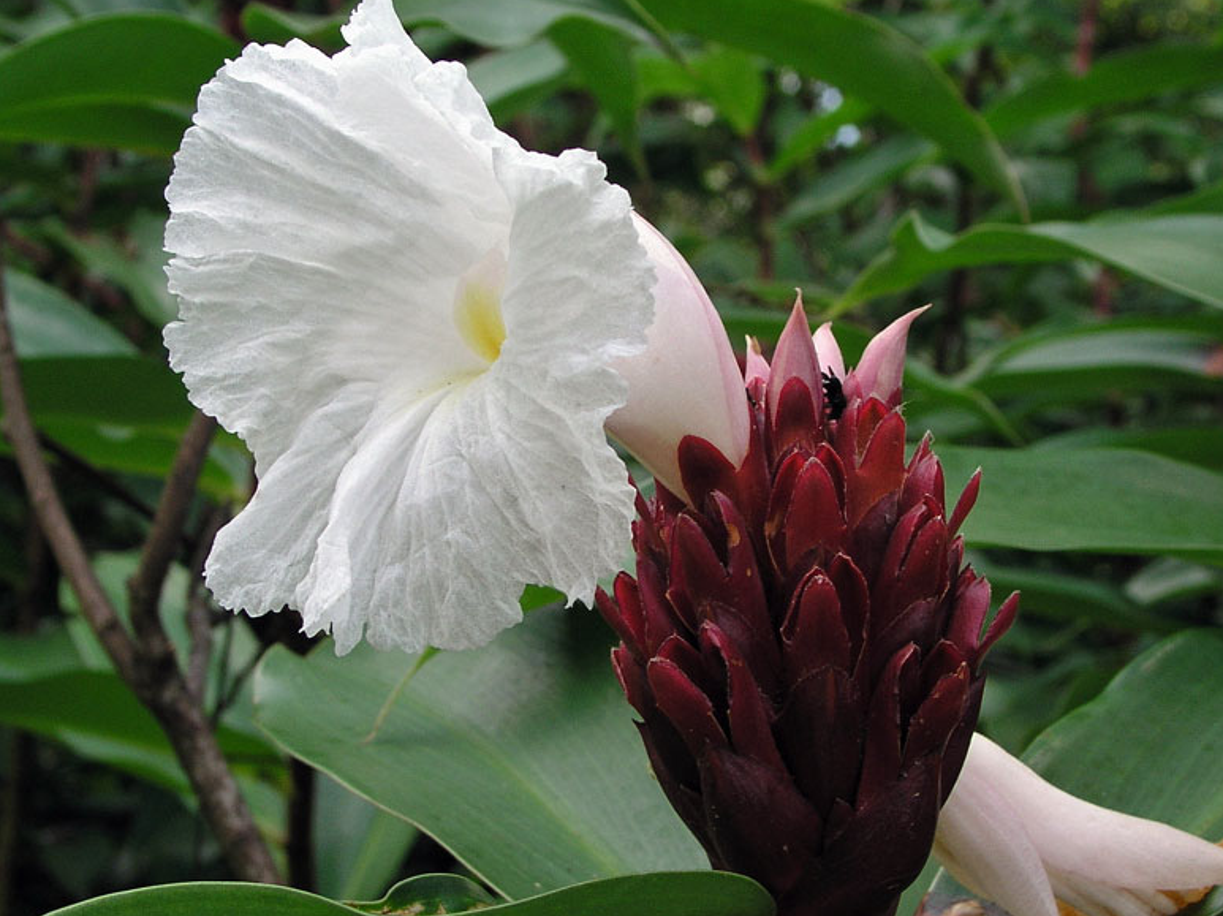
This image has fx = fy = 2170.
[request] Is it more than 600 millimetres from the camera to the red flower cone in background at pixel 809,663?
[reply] No
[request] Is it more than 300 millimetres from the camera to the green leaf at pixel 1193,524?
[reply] Yes
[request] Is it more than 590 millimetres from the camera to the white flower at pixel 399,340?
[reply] No
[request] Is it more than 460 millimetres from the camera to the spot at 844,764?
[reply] No
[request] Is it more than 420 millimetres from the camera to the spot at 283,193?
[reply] No
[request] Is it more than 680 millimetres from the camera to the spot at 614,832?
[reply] No
